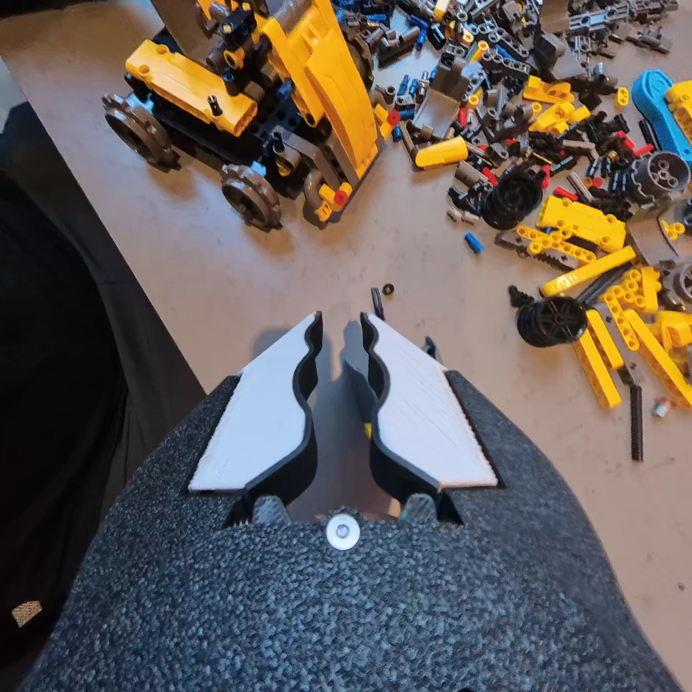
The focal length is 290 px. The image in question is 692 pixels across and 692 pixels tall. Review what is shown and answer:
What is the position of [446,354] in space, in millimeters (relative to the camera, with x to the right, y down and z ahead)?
(65, 5, 187)

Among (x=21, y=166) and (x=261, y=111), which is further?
(x=21, y=166)

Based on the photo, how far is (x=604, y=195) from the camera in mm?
205

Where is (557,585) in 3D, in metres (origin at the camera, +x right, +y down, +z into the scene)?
(0.035, 0.040, 0.048)

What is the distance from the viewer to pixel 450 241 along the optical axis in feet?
0.66

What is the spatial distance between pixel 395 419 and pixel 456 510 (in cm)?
2.6

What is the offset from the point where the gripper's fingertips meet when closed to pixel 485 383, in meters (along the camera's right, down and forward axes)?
(0.090, 0.038, 0.033)

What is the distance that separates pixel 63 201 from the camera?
0.930 feet

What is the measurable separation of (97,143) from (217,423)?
240mm

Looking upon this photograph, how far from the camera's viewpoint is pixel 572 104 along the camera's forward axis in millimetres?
220

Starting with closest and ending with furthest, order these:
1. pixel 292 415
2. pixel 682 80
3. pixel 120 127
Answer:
pixel 292 415 < pixel 120 127 < pixel 682 80

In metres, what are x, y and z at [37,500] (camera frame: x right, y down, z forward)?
(-0.219, 0.110, 0.206)

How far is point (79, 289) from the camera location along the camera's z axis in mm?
247

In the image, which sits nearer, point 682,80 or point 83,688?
point 83,688

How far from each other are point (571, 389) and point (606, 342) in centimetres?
3.6

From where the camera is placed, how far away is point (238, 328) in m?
0.18

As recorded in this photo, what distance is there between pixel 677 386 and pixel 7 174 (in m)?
0.58

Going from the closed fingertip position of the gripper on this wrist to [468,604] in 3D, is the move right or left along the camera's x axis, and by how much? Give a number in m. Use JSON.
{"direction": "right", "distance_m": 0.019}

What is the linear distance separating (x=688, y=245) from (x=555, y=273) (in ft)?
0.33

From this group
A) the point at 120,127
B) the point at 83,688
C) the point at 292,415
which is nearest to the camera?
the point at 83,688

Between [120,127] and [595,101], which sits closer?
[120,127]

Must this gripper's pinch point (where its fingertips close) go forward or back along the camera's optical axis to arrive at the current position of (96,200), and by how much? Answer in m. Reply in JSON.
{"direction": "forward", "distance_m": 0.038}

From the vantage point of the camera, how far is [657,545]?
0.17 m

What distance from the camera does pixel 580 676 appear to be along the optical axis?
3.7 centimetres

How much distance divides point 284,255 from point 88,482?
242 mm

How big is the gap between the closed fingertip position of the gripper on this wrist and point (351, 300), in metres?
0.04

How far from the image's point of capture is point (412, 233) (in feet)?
0.65
